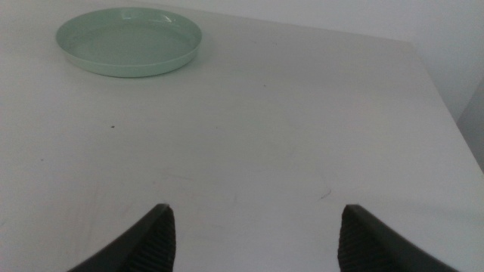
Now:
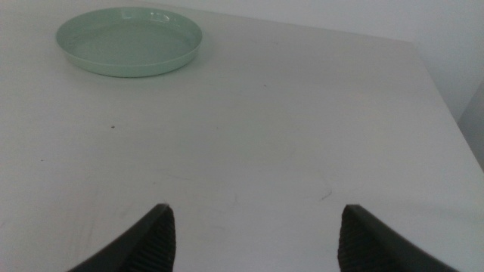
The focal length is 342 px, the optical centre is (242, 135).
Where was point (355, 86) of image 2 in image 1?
[354, 86]
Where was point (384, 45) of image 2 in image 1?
[383, 46]
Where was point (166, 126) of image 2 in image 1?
[166, 126]
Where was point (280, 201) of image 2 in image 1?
[279, 200]
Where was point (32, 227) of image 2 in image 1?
[32, 226]
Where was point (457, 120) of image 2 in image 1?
[456, 121]
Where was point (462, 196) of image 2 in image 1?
[461, 196]
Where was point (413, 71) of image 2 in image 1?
[412, 72]
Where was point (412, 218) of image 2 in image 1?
[412, 218]
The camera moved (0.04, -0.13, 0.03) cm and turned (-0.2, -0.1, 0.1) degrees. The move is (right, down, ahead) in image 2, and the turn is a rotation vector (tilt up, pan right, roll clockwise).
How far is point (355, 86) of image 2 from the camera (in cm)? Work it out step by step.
In image 1: (354, 86)
Lens distortion: small
Without the rotation = (354, 86) rotated by (0.2, 0.1, -0.1) degrees = (355, 85)
Parallax in y = 85 - 86 = -1 px, too small to triangulate
Depth by eye ≈ 44.9 cm
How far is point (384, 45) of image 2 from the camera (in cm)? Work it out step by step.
In image 1: (383, 46)
Lens distortion: small
Without the rotation = (383, 46) rotated by (0.2, 0.1, -0.1) degrees = (384, 44)
Parallax in y = 44 - 45 = -1 px, too small to triangulate
Depth by eye ≈ 56.7 cm
